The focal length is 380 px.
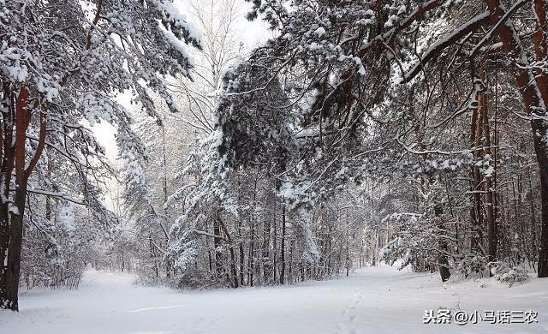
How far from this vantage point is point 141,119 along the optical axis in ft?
83.3

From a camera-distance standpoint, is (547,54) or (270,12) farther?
(270,12)

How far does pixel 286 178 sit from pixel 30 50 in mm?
5253

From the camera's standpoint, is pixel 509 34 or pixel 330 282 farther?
pixel 330 282

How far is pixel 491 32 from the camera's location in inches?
223

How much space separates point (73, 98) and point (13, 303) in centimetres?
467

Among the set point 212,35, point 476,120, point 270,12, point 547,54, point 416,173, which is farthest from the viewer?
point 212,35

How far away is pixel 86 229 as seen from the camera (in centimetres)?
2142

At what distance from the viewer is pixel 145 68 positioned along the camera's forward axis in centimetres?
796

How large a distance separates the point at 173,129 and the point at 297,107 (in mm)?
16607

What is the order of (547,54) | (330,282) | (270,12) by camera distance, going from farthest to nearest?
(330,282) > (270,12) > (547,54)

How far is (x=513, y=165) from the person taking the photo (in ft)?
42.0

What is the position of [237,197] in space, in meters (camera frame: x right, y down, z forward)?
(-1.54, 1.29, 16.11)

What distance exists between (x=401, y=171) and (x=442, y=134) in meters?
3.72

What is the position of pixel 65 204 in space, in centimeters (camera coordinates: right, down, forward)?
(-615, 110, 1121)

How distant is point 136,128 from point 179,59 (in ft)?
60.9

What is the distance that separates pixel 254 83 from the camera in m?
6.62

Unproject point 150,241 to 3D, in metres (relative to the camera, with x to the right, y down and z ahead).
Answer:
(-7.38, 4.42, 22.66)

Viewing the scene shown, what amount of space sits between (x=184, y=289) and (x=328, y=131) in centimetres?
1285

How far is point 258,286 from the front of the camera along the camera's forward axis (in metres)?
18.3

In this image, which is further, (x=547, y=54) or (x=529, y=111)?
(x=529, y=111)

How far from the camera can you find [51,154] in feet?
37.5

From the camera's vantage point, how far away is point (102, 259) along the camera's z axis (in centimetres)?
4147
